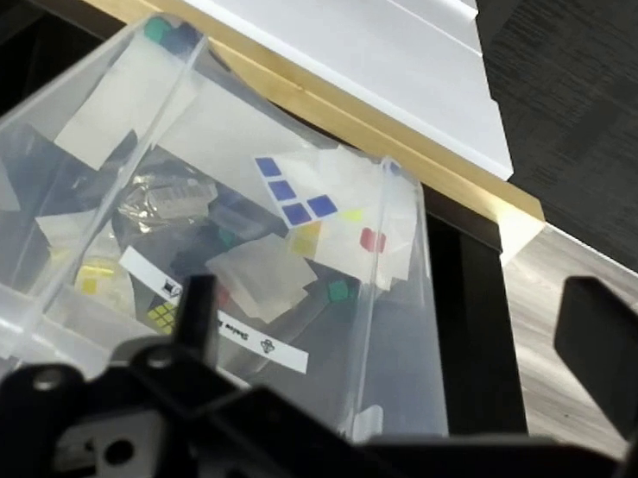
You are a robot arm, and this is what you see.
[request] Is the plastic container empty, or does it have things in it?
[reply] It has things in it
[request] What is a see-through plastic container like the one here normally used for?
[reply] Storing small items
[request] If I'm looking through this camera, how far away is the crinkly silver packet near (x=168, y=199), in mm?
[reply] Roughly 319 mm from the viewpoint.
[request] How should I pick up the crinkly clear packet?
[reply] Pinch it gently by an edge so the thin plastic doesn't tear.
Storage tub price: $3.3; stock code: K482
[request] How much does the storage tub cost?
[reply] $3.3
